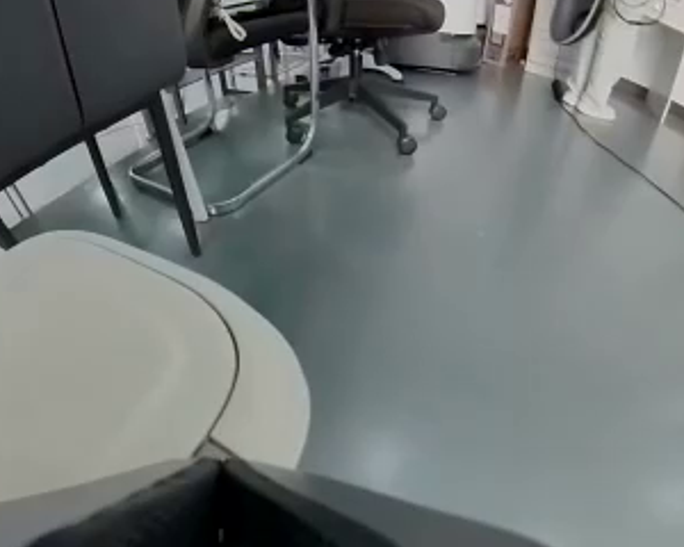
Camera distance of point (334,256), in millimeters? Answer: 818 mm, roughly.
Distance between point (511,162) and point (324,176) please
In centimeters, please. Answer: Close to 67.5 cm.
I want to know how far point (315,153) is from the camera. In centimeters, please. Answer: It's about 116.5 cm away.
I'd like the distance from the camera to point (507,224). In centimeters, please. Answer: The depth is 96.2 cm.
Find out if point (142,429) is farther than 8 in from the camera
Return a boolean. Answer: false
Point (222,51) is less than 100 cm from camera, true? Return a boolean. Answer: true
